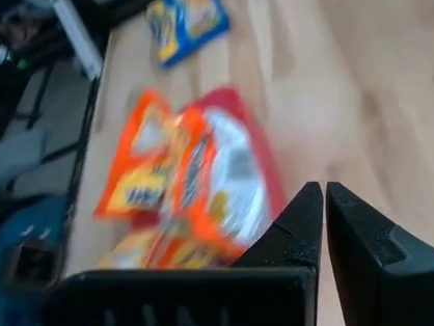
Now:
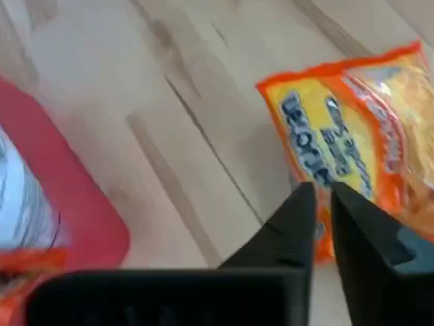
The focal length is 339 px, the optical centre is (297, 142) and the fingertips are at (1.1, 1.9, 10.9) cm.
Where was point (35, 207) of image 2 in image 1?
[263, 220]
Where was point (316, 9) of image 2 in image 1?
out of view
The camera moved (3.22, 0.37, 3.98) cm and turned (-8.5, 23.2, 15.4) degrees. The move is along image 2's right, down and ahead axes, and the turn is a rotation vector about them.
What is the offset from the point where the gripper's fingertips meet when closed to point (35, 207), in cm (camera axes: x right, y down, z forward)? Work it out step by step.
Match in image 1: (263, 220)
Lens distortion: small
Without the rotation = (263, 220) rotated by (8.5, -23.2, -15.4) degrees = (133, 201)
Disparity in x = 133 − 35 = 98 px
Pixels from centre = 133 − 297 = -164 px
Depth = (focal length × move right − pixels from centre × move ahead) ÷ disparity = (339 × 3.22 − (-164) × 3.98) ÷ 98 = (1091.58 − (-652.72)) ÷ 98 = 1744.3 ÷ 98 = 17.8 cm
Right of the camera ≈ -13.9 cm
Down from the camera ≈ 3.5 cm
From the fingertips = (right, down, depth) − fingertips = (-13.9, 3.5, 17.8) − (1.1, 1.9, 10.9) = (-15.0, 1.6, 6.9) cm
Between the fingers? no
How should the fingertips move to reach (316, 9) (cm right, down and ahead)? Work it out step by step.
Match in image 1: out of view, so can't triangulate
Depth by eye ≈ 26.9 cm
Right of the camera = (x − centre x) × depth ÷ focal length = (316 − 297) × 26.9 ÷ 339 = 1.5 cm
Down from the camera = (y − centre y) × depth ÷ focal length = (9 − 142) × 26.9 ÷ 339 = -10.6 cm
From the fingertips = (right, down, depth) − fingertips = (1.5, -10.6, 26.9) − (1.1, 1.9, 10.9) = (0.4, -12.5, 16.0) cm
Between the fingers? no
